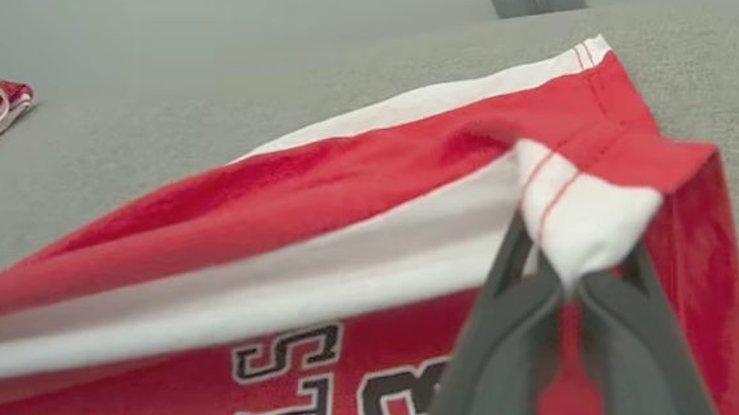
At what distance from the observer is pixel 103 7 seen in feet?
3.304

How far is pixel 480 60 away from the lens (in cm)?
34.8

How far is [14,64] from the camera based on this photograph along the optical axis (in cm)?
117.2

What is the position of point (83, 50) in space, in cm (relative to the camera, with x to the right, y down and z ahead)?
(-41.8, -24.0, 109.0)

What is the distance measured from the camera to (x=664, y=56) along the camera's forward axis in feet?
0.909

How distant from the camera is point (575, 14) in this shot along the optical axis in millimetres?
350

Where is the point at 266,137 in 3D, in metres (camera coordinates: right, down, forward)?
(-0.055, -0.039, 0.383)

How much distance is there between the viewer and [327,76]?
0.412m

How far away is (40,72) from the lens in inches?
45.96

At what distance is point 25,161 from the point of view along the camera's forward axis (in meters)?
0.526

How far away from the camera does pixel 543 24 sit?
35.6cm
